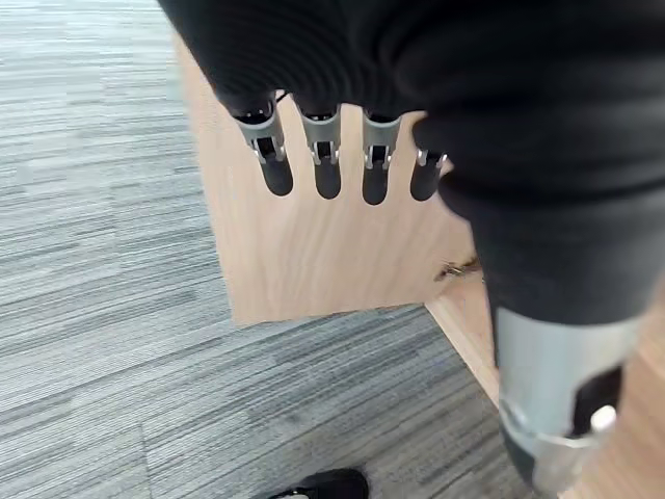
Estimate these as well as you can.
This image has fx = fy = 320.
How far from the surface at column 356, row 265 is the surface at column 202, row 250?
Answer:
34.4 cm
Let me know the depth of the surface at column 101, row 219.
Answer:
65.3 cm
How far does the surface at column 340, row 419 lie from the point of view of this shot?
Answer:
50.7 cm
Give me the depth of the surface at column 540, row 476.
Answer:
8.2 cm
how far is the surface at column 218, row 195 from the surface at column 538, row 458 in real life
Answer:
32.0 cm
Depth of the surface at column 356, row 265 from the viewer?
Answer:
49.4 cm
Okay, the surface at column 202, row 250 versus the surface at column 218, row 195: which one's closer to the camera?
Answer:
The surface at column 218, row 195
